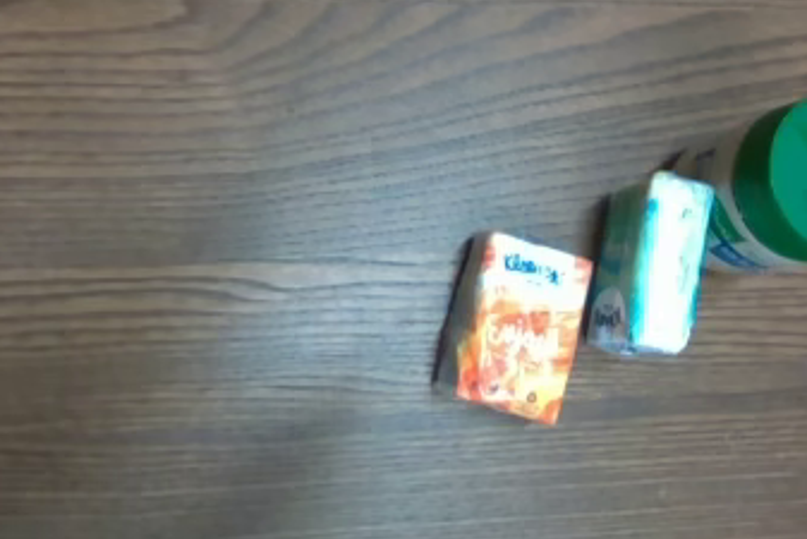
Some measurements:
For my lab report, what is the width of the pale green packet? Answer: about 4.4 cm
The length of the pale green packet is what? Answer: about 7.7 cm
